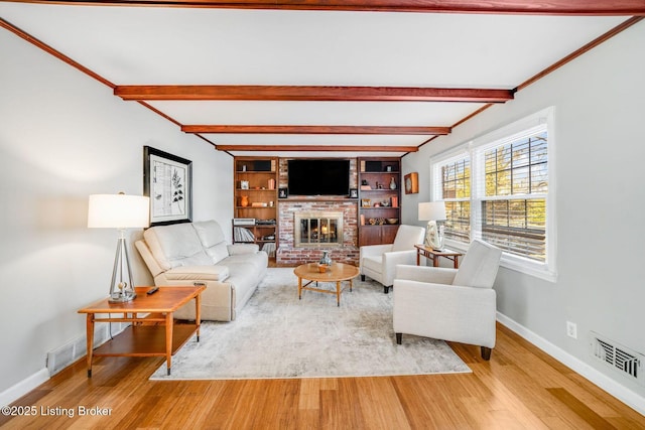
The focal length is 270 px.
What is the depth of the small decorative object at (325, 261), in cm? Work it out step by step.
Opposite edges: (328, 251), (321, 272)
Actual span ≈ 31.6 cm
Span in the image = sqrt((328 - 321)^2 + (272 - 251)^2) = 22 px
Depth = focal length * actual span / span in the image = 270 * 31.6 / 22 = 387.8 cm
